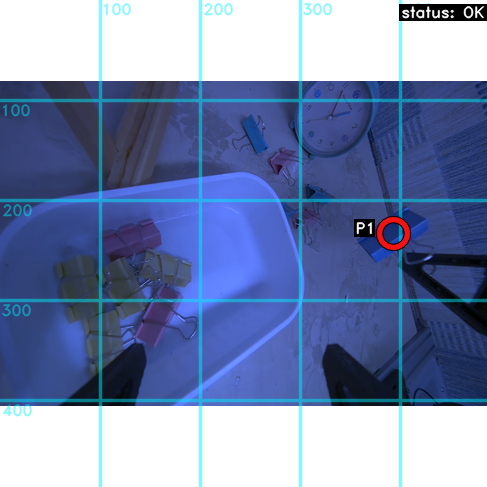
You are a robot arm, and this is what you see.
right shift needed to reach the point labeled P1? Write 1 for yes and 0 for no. 1
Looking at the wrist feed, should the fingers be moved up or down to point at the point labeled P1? Up.
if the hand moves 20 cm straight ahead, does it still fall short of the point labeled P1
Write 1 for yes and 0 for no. 0
